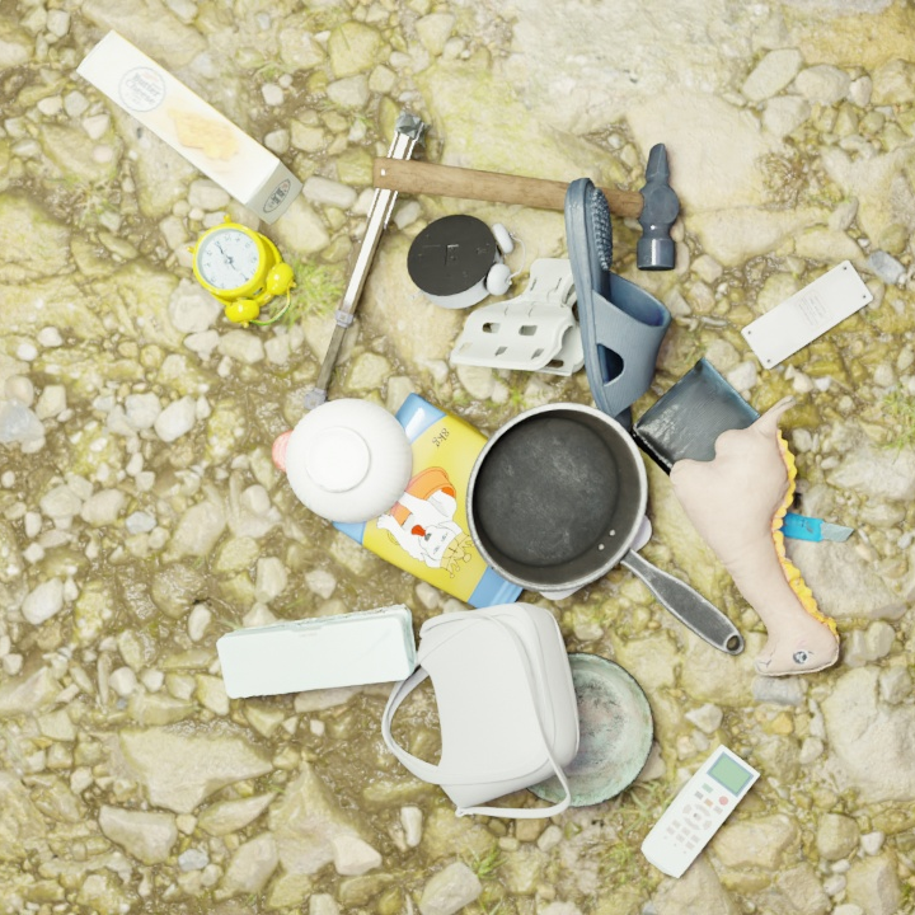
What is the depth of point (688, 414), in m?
1.20
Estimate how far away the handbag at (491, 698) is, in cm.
115.0
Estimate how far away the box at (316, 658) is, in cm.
117.5
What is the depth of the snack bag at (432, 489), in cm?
117.9
